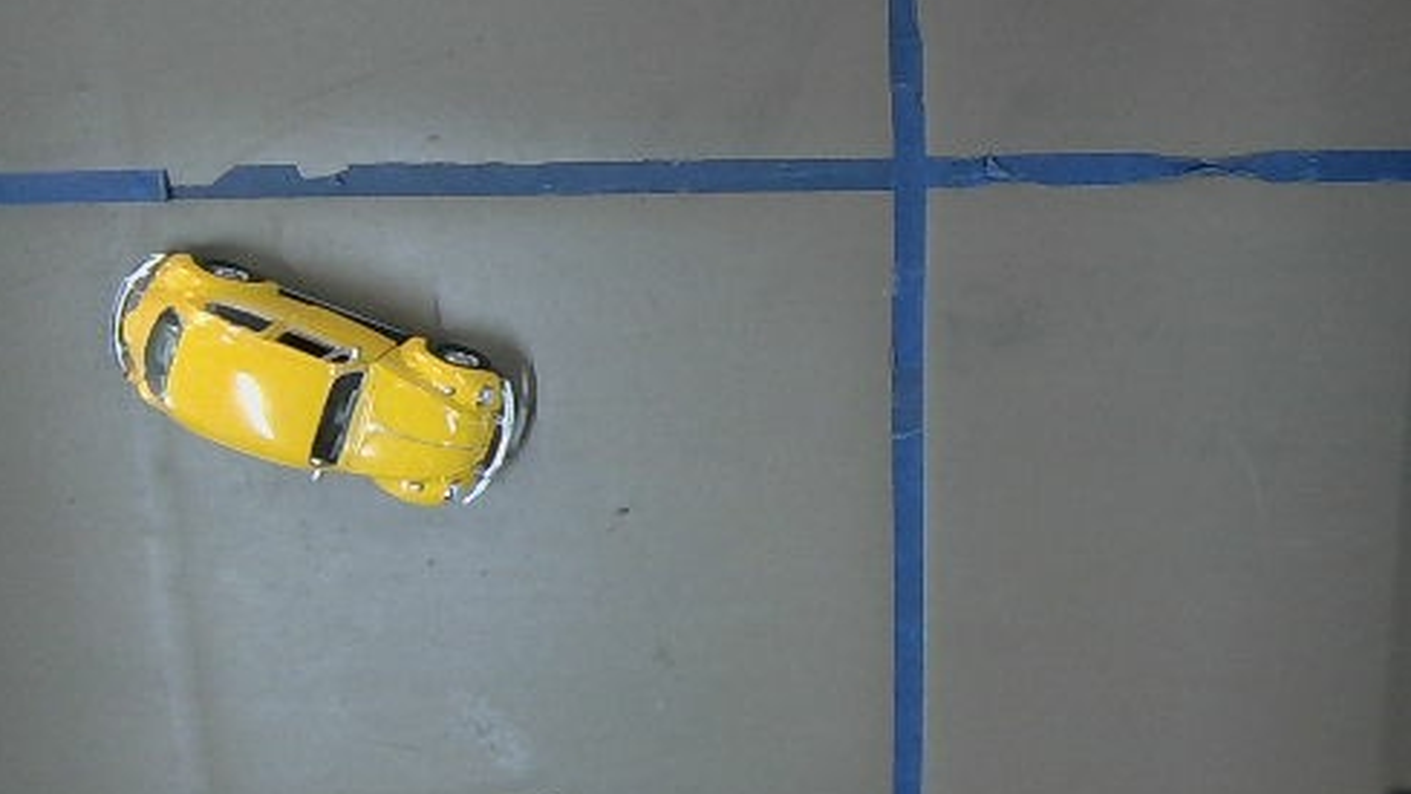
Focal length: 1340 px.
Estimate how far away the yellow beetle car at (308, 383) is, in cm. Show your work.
Actual span ≈ 4.9 cm
Endpoints: (280, 463), (335, 310)
Apparent span = √((335 − 280)² + (463 − 310)²) = 163 px
Distance = focal length × actual span ÷ apparent span = 1340 × 4.9 ÷ 163 = 40.3 cm
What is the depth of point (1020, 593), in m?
0.45
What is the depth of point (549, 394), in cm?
43.5
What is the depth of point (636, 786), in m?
0.47
